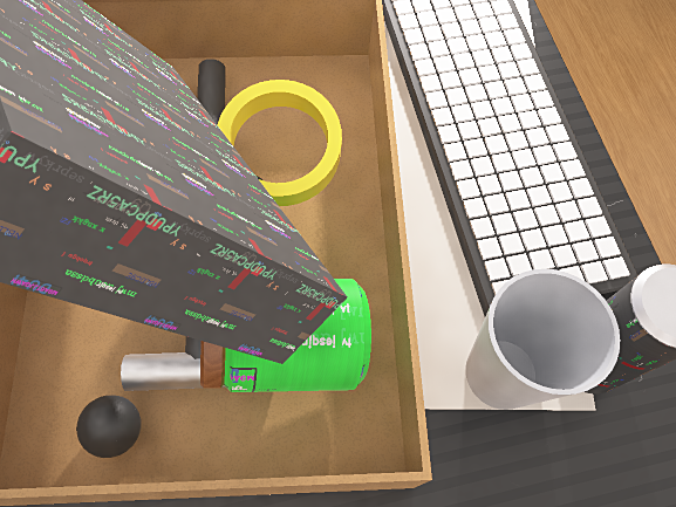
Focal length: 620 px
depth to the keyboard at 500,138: 552 millimeters
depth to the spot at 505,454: 457 millimeters
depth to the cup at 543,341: 459 millimeters
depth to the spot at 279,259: 302 millimeters
